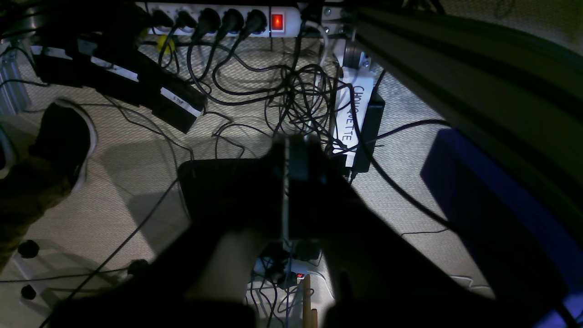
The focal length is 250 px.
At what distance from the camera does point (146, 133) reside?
0.46m
